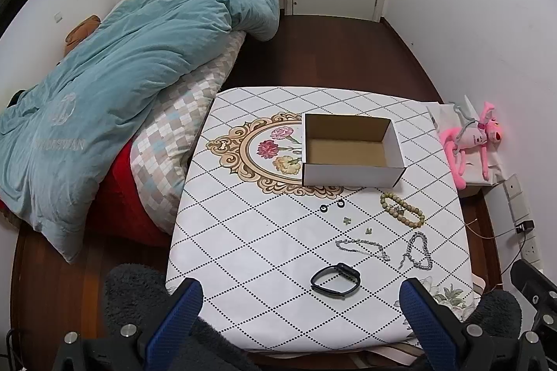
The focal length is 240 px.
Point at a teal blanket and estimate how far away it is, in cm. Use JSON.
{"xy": [183, 33], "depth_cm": 43.5}
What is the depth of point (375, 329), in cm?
33.1
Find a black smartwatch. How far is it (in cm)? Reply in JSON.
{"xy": [346, 271], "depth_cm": 36.3}
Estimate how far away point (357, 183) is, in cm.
42.5
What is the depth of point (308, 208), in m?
0.416
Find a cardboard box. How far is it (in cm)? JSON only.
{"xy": [354, 151], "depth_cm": 46.8}
